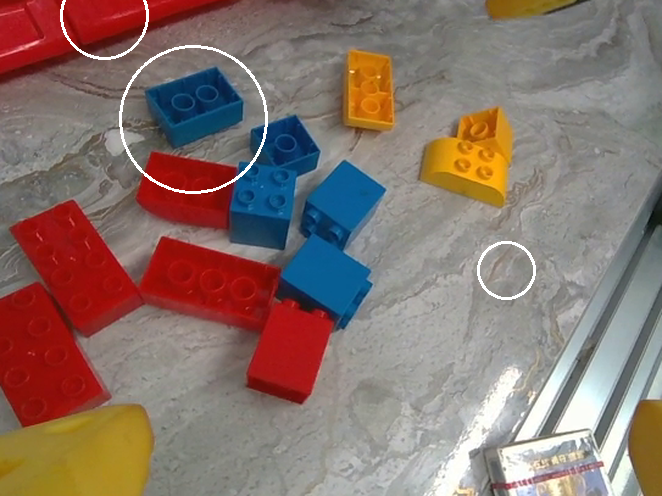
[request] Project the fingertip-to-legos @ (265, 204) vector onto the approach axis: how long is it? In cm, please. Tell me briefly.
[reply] 16.9 centimeters forward.
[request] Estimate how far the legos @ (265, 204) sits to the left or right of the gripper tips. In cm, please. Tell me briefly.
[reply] It's 6.5 centimeters left.
